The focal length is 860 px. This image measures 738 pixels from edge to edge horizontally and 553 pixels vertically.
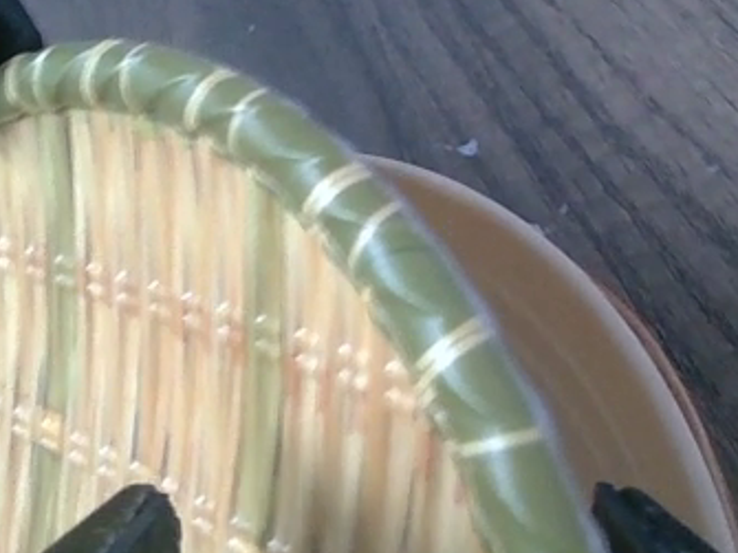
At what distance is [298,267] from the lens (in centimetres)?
10.2

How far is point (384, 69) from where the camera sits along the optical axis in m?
0.242

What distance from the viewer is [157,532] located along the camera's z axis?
0.263 feet

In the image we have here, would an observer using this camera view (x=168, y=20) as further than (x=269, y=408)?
Yes

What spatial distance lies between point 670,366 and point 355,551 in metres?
0.081

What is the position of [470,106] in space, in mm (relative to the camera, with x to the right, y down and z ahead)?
(26, -44, 218)

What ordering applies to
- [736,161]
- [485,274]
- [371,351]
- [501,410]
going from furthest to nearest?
1. [736,161]
2. [485,274]
3. [371,351]
4. [501,410]

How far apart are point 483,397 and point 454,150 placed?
143mm

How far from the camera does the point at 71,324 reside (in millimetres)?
130

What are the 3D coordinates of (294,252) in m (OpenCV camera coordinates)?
(-0.009, -0.003, 0.102)

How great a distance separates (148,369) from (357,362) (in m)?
0.038

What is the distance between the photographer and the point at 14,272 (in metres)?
0.135

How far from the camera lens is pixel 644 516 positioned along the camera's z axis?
0.079 m

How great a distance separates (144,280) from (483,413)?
2.37 inches

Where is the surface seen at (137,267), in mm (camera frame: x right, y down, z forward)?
(-32, -1, 120)

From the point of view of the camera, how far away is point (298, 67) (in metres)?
0.263

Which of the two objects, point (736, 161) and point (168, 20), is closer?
point (736, 161)

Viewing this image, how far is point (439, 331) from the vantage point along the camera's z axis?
0.080m

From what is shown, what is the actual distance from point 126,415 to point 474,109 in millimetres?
127

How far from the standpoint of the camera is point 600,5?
213mm

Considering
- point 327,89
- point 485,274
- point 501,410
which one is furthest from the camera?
point 327,89

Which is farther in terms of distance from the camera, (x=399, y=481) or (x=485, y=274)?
(x=485, y=274)

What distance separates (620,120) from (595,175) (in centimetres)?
1.5
